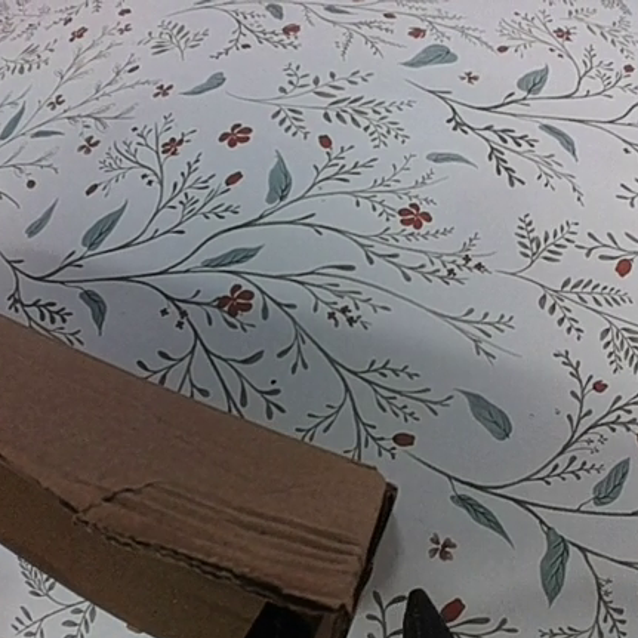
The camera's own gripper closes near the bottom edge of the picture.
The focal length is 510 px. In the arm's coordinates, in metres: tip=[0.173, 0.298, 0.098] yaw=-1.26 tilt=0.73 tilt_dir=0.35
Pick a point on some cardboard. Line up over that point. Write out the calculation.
Cardboard: at (184, 517)
Where the gripper would land: (355, 561)
Gap right in the picture ~ -0.028 m
Gap up in the picture ~ 0.021 m
Picture right, in the arm's axes = (cos(yaw), sin(yaw)) = (cos(-1.26), sin(-1.26)) = (0.306, -0.952)
Picture up, in the arm's axes = (-sin(yaw), cos(yaw)) = (0.952, 0.306)
Move = gap right * picture right + gap up * picture up = -0.028 * (0.306, -0.952) + 0.021 * (0.952, 0.306) = (0.011, 0.033) m
Target = tip + move = (0.173, 0.298) + (0.011, 0.033) = (0.184, 0.331) m
Distance to move = sqrt(0.011**2 + 0.033**2) = 0.035 m
Lined up before moving (within 0.02 m)? 0.035 >= 0.02, so no
